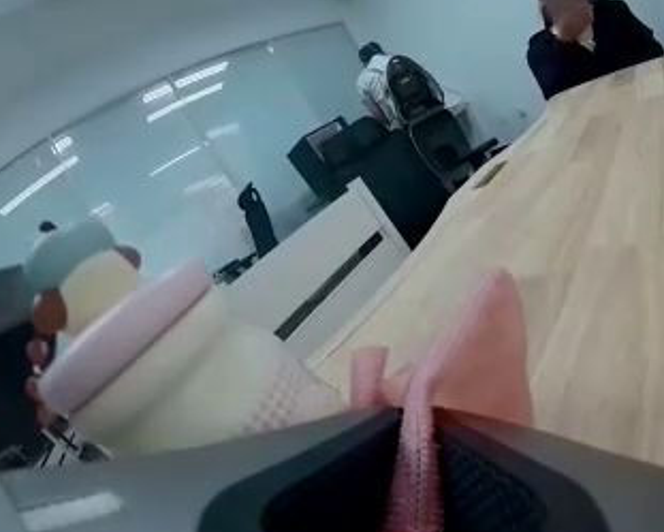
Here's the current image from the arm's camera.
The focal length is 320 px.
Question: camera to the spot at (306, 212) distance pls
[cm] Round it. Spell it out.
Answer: Three hundred seventeen centimetres

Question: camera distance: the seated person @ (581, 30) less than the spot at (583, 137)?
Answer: No

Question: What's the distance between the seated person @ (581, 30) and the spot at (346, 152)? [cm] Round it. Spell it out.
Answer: One hundred nine centimetres

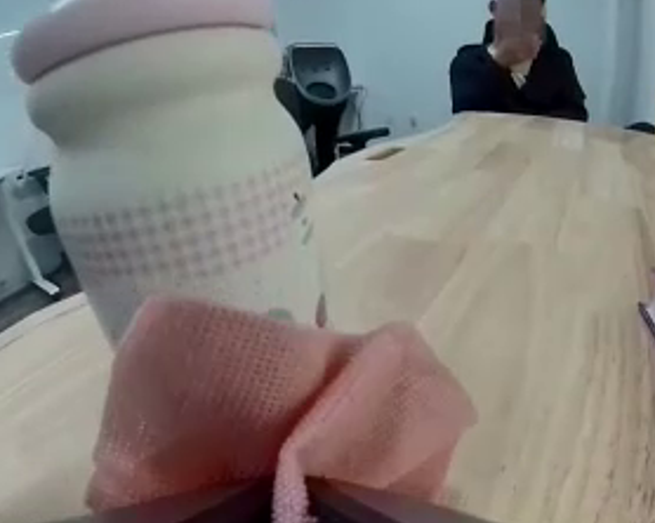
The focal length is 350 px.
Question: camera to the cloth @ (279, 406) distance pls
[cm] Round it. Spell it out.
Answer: Ten centimetres

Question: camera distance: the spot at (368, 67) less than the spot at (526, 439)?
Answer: No

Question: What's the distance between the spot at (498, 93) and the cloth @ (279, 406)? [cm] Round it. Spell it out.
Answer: One hundred forty-four centimetres

